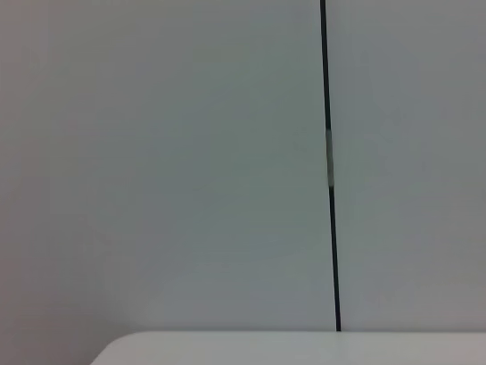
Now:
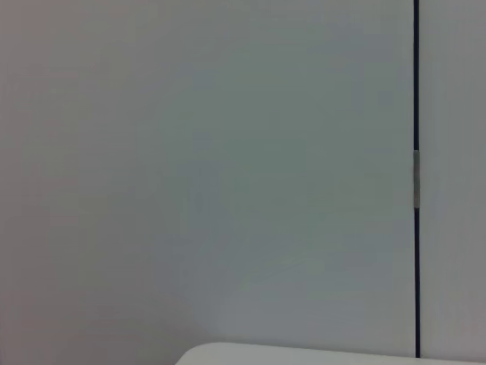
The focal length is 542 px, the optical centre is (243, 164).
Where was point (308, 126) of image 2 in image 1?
[224, 109]
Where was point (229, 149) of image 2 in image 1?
[146, 136]
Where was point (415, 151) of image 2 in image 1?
[327, 131]
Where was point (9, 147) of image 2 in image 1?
out of view
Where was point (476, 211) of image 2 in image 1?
[386, 187]
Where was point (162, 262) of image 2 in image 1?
[83, 255]
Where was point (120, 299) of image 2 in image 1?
[41, 295]
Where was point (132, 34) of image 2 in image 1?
[38, 19]
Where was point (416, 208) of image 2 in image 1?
[331, 186]
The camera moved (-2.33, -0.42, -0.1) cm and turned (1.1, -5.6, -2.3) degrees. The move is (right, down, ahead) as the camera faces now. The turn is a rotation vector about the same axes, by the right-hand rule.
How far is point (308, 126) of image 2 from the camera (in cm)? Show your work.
Same point in image 1: (224, 109)
Lens distortion: small
Corrected for the turn = (224, 109) rotated by (-1.1, 5.6, 2.3) degrees = (279, 120)
Disparity in x = 279 - 308 = -29 px
Pixels from centre = 279 - 243 = 36 px
Depth = (focal length * move right - pixels from centre * move ahead) / disparity = (542 * (-2.33) - 36 * (-0.1)) / (-29) = (-1262.86 - (-3.6)) / (-29) = -1259.26 / (-29) = 43.4 cm
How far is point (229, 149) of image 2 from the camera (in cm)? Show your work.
Same point in image 1: (146, 136)
Lens distortion: small
Corrected for the turn = (146, 136) rotated by (-1.1, 5.6, 2.3) degrees = (201, 144)
Disparity in x = 201 - 229 = -28 px
Pixels from centre = 201 - 243 = -42 px
Depth = (focal length * move right - pixels from centre * move ahead) / disparity = (542 * (-2.33) - (-42) * (-0.1)) / (-28) = (-1262.86 - 4.2) / (-28) = -1267.06 / (-28) = 45.3 cm
